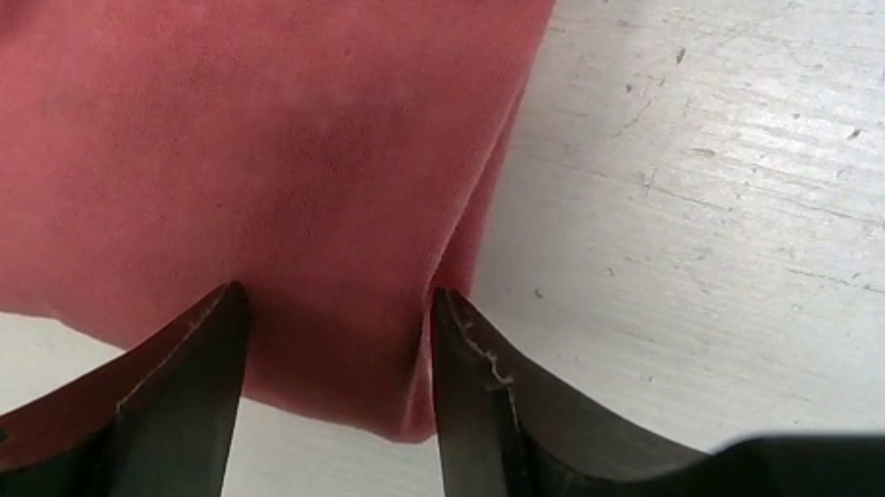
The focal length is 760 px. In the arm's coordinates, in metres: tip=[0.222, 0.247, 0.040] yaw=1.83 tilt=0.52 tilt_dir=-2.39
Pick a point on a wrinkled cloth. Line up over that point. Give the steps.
Wrinkled cloth: at (126, 29)
Spot straight below the gripper: (339, 302)
Gap right in the image ≈ -0.041 m
Gap up in the image ≈ 0.051 m
Image right, in the arm's axes = (cos(yaw), sin(yaw)) = (cos(1.83), sin(1.83)) = (-0.256, 0.967)
Image up, in the arm's axes = (-sin(yaw), cos(yaw)) = (-0.967, -0.256)
Move = gap right × image right + gap up × image up = -0.041 × (-0.256, 0.967) + 0.051 × (-0.967, -0.256) = (-0.039, -0.053) m
New position = tip + move = (0.222, 0.247) + (-0.039, -0.053) = (0.183, 0.194) m
Length of the move = √((-0.039)² + (-0.053)²) = 0.066 m
Already lined up (within 0.02 m)? 0.066 ≥ 0.02, so no
